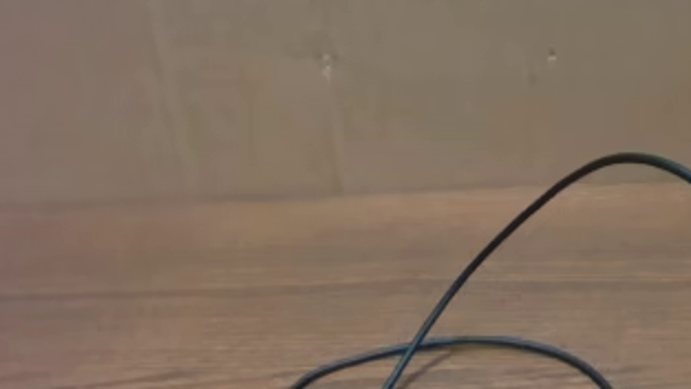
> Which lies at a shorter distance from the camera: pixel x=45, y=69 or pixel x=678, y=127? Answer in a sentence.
Of pixel x=45, y=69 and pixel x=678, y=127, the one in front from the camera's view is pixel x=678, y=127.
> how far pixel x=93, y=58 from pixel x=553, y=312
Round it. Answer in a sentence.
The distance of pixel x=93, y=58 from pixel x=553, y=312 is about 0.46 meters.
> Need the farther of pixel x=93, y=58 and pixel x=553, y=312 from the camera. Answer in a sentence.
As for pixel x=93, y=58 and pixel x=553, y=312, the farther away is pixel x=93, y=58.
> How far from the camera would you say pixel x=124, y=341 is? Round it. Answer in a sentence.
The depth of pixel x=124, y=341 is 0.49 meters.
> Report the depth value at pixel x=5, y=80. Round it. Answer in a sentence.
The camera depth at pixel x=5, y=80 is 0.71 meters.
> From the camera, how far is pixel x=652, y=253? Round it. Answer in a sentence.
Measured from the camera, pixel x=652, y=253 is 0.49 meters away.
